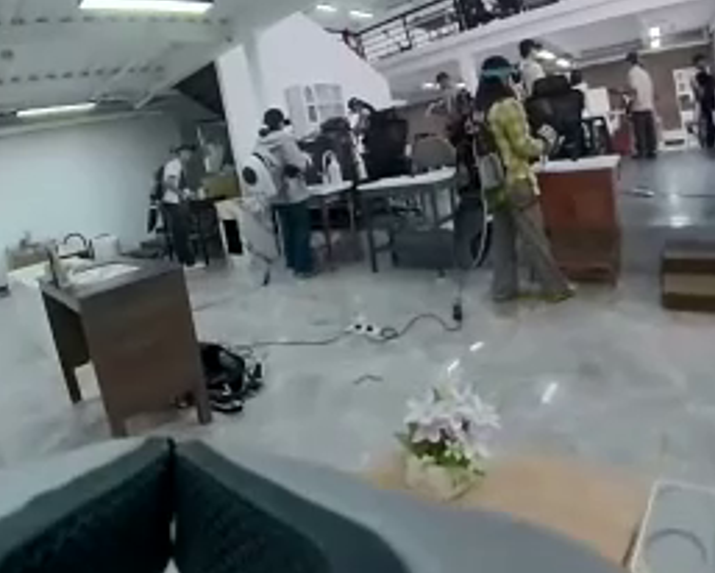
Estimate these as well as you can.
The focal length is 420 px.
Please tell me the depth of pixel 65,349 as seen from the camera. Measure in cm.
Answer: 190.7
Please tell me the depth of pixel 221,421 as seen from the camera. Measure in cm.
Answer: 190.4
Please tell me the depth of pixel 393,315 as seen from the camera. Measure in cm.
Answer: 299.4
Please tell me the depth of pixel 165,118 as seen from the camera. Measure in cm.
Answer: 505.1
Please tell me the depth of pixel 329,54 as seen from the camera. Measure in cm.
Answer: 534.4
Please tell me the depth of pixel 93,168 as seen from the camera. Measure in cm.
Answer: 447.8
